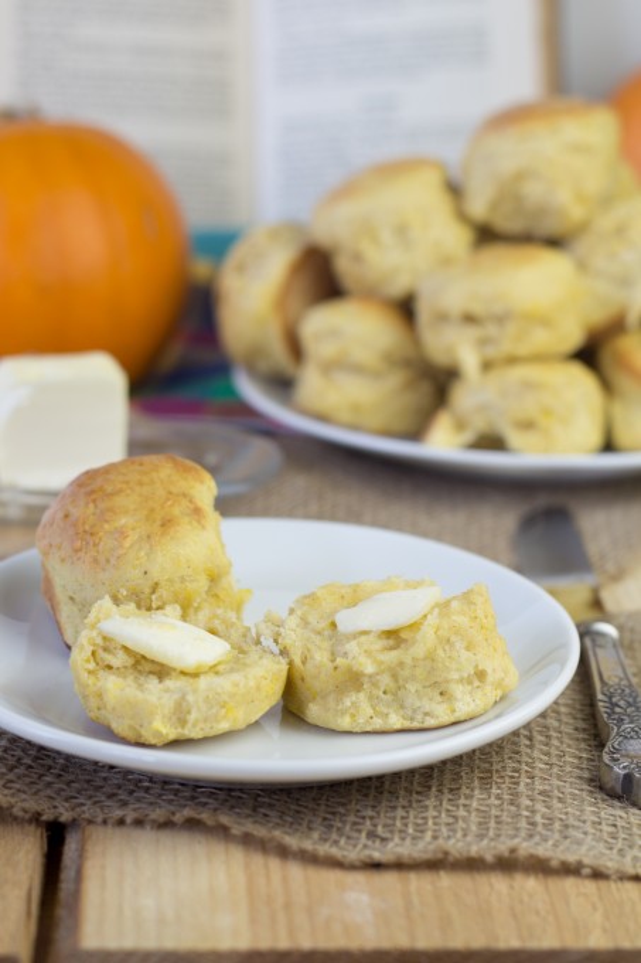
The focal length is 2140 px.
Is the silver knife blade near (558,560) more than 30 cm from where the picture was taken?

yes

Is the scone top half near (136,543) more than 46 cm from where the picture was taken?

yes

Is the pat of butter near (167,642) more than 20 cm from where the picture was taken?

yes

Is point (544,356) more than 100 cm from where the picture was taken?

no

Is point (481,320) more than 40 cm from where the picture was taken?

yes

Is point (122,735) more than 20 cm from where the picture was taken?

yes

